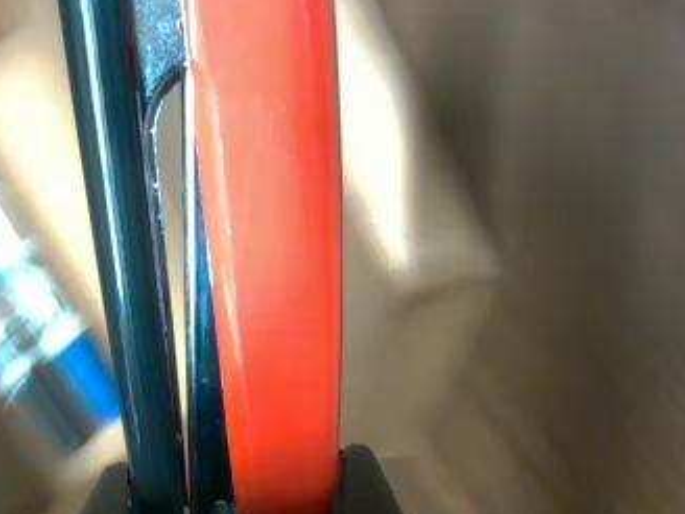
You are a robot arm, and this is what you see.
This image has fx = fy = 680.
Query: How far away does pixel 224,485 sit from the point where this was shot? I need it in metres.
Result: 0.072 m.
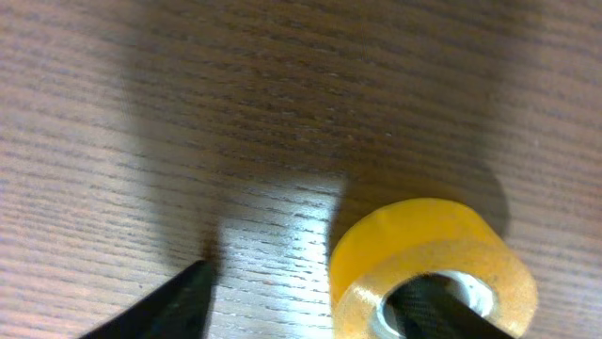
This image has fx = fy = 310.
Query: How far away does pixel 438,114 sit from the point where this was shot? I need it in metres.
Result: 0.079 m.
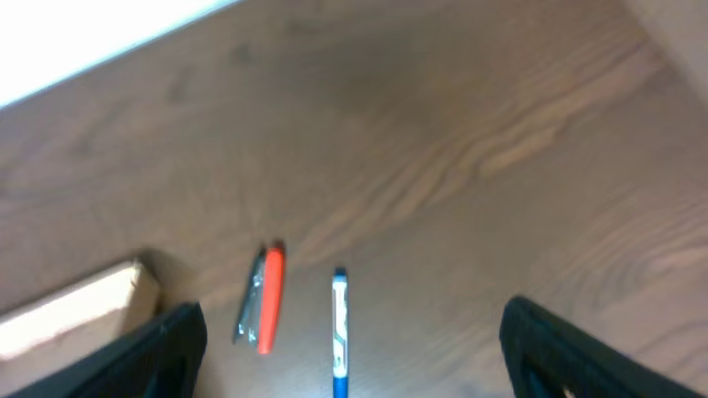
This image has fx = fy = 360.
Query: How far away does pixel 331,191 sit from the point where this was shot? I need it in metres.
Result: 0.410 m.
